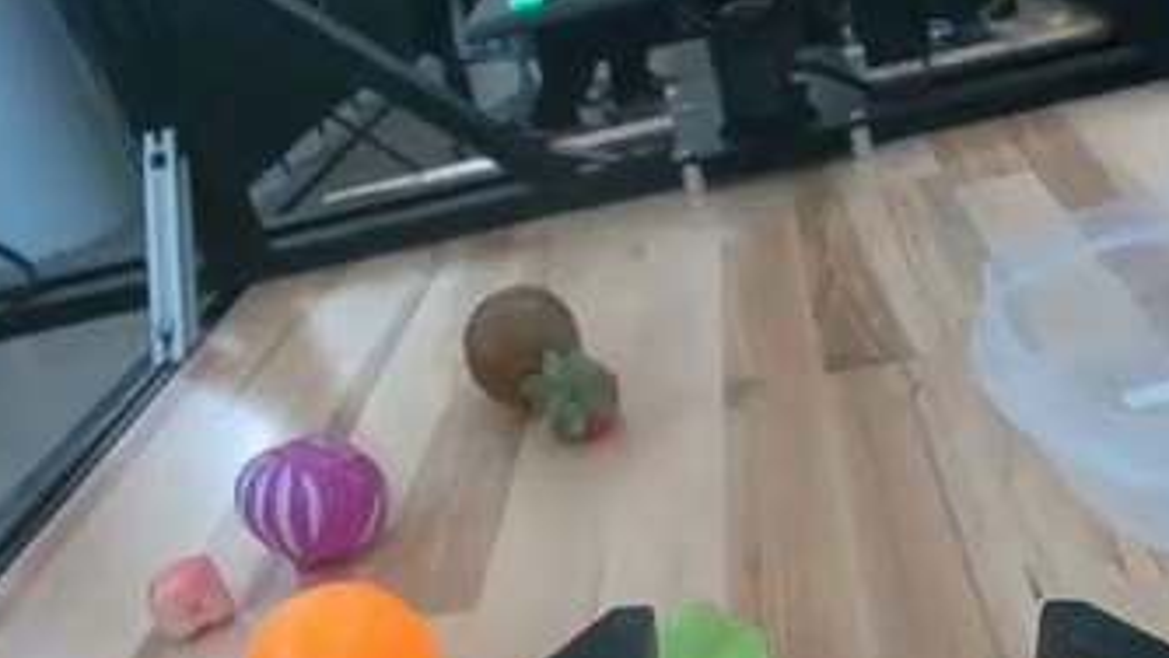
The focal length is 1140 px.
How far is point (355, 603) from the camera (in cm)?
32.2
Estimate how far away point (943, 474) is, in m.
0.396
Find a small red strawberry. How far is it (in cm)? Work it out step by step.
Position in the image: (572, 390)
Opposite edges: (543, 364), (607, 429)
Apparent size = sqrt((607 - 543)**2 + (429 - 364)**2) = 91 px
Actual size ~ 3.7 cm
Distance from the camera = focal length * actual size / apparent size = 1140 * 3.7 / 91 = 46.4 cm
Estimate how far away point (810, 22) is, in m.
0.697
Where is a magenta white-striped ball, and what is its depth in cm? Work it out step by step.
Position in the image: (313, 484)
Opposite edges: (267, 451), (361, 545)
Apparent size = sqrt((361 - 267)**2 + (545 - 451)**2) = 133 px
Actual size ~ 4.8 cm
Distance from the camera = focal length * actual size / apparent size = 1140 * 4.8 / 133 = 41.1 cm
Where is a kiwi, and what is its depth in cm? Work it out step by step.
Position in the image: (523, 327)
Opposite edges: (481, 384), (554, 295)
Apparent size = sqrt((554 - 481)**2 + (384 - 295)**2) = 115 px
Actual size ~ 5.0 cm
Distance from the camera = focal length * actual size / apparent size = 1140 * 5.0 / 115 = 49.6 cm
